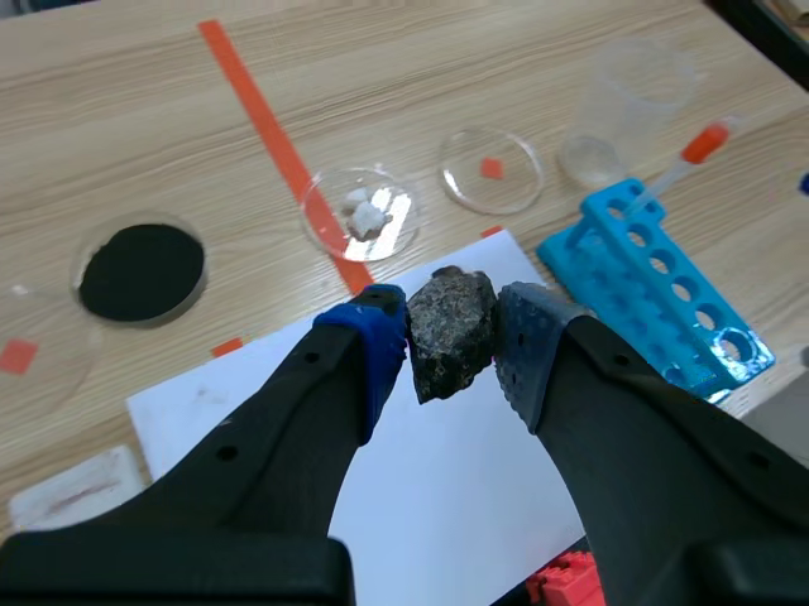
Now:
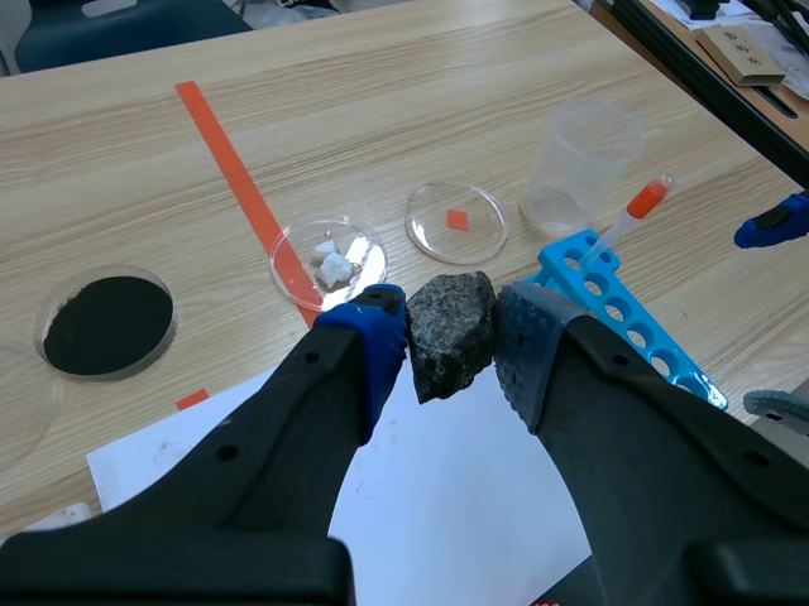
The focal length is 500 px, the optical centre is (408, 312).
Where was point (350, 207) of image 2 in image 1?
[381, 154]
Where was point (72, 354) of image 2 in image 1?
[107, 300]
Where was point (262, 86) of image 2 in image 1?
[287, 25]
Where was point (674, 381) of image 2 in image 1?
[718, 338]
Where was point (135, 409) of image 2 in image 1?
[171, 356]
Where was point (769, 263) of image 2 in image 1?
out of view
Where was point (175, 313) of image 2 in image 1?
[206, 261]
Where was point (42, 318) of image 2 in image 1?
[75, 265]
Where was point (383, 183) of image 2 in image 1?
[415, 129]
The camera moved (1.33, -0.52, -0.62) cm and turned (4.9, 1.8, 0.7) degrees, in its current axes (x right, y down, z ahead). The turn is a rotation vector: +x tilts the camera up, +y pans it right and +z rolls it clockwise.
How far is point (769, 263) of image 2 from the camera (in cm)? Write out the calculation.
Match in image 1: out of view, so can't triangulate
Depth ~ 48.0 cm
